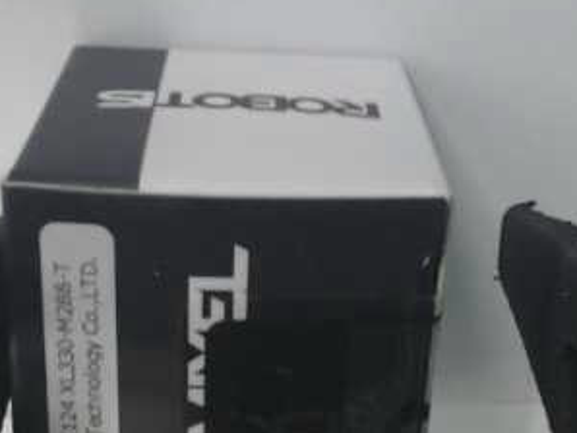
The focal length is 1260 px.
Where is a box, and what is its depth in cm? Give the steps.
Pixel: (225, 215)
Endpoints: (13, 320), (433, 324)
Size in pixels = √((433 - 13)² + (324 - 320)²) = 420 px
Physical size ≈ 4.5 cm
Depth = focal length · physical size / size in pixels = 1260 · 4.5 / 420 = 13.5 cm
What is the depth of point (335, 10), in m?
0.175
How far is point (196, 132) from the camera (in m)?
0.142
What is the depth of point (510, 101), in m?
0.181
